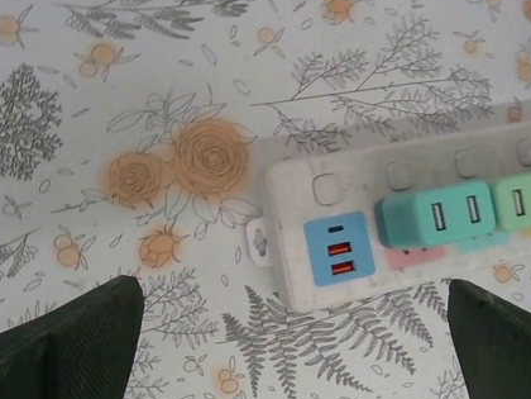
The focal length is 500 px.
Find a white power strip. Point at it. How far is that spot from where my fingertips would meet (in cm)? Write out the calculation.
Where the fingertips would meet: pixel (292, 287), depth ~ 14.9 cm
White power strip: pixel (341, 185), depth ~ 25.9 cm
Forward = object depth - fingertip depth = 25.9 - 14.9 = 11.0 cm
Right of the fingertips ~ 2.7 cm
Down from the fingertips ~ -3.9 cm
Straight-line distance = sqrt(forward**2 + right**2 + down**2) = sqrt(11.0**2 + 2.7**2 + (-3.9)**2) = 12.0 cm
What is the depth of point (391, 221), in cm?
24.3
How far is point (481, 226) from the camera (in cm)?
22.6
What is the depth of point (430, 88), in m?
0.31
